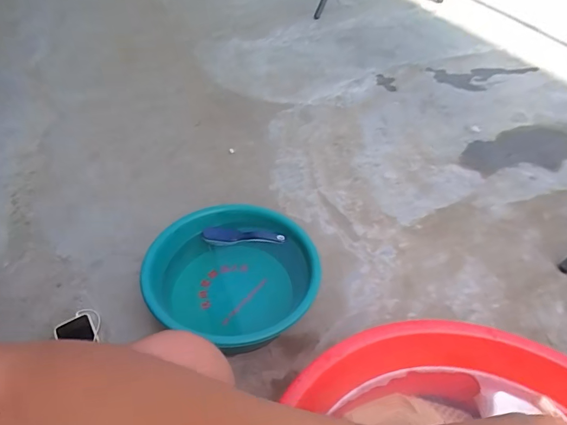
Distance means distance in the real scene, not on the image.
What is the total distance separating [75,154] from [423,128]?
3.895ft

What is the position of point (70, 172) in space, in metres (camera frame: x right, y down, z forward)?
(-0.708, -0.134, 1.248)

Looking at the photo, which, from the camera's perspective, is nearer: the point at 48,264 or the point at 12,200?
the point at 48,264

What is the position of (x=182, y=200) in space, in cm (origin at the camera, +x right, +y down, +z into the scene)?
(-30.4, -3.4, 115.3)

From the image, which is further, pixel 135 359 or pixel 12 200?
pixel 12 200

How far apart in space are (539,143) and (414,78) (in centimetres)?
53.6

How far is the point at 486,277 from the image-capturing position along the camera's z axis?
923 mm

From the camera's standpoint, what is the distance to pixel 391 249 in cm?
99.2

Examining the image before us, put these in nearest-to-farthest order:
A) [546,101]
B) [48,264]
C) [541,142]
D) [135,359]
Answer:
[135,359]
[48,264]
[541,142]
[546,101]

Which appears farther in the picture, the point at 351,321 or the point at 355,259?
the point at 355,259

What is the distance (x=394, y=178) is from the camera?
1.203m

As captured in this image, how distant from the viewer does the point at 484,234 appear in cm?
102.7

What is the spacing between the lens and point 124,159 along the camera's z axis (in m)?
1.246

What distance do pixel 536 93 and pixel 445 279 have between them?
97.2 centimetres

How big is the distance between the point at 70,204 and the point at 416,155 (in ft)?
3.531

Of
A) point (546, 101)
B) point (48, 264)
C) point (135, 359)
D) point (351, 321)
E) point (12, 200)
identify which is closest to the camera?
point (135, 359)

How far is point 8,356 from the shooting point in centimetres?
22.5

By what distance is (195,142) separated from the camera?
54.69 inches

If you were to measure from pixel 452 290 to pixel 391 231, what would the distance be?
0.219 m

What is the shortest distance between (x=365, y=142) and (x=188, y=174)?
0.566 m

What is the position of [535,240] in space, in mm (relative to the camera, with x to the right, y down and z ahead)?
(598, 71, 1007)

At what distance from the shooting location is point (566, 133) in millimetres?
1379

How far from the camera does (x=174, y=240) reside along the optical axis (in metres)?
0.860
